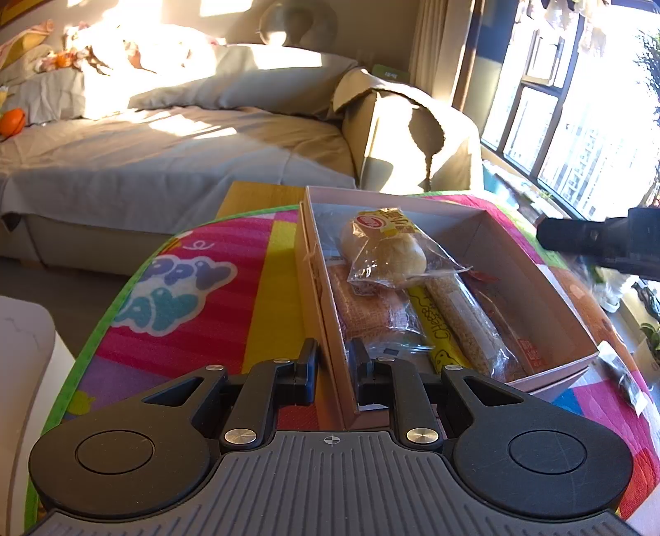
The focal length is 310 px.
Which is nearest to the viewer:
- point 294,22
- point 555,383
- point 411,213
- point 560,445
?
point 560,445

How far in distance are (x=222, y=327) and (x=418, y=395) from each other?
165 millimetres

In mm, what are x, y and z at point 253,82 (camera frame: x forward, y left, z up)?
(1005, 299, 729)

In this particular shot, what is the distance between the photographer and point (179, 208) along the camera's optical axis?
671 mm

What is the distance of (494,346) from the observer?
19.2 cm

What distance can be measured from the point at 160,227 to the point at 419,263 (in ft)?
2.30

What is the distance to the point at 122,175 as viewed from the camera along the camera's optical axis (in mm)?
599

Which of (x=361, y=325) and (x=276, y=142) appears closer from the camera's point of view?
(x=361, y=325)

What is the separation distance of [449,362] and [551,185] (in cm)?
304.5

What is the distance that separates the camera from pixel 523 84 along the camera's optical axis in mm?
2384

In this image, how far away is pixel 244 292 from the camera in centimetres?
23.5

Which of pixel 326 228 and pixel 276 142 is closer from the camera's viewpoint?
pixel 326 228

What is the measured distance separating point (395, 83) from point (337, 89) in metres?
0.21

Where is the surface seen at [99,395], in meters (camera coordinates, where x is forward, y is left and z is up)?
(0.138, 0.142, -0.076)

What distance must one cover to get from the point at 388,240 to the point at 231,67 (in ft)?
3.81

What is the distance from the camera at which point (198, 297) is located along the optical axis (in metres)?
0.22

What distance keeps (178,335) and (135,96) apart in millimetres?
1311

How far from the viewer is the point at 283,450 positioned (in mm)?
55

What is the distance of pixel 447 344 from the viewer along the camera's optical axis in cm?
20.7

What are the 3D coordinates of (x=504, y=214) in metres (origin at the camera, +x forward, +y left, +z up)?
(0.491, -0.315, 0.103)

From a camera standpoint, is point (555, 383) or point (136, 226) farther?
point (136, 226)

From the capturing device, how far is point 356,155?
729mm

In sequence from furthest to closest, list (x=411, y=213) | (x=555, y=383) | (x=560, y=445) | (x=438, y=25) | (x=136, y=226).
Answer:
(x=438, y=25)
(x=136, y=226)
(x=411, y=213)
(x=555, y=383)
(x=560, y=445)
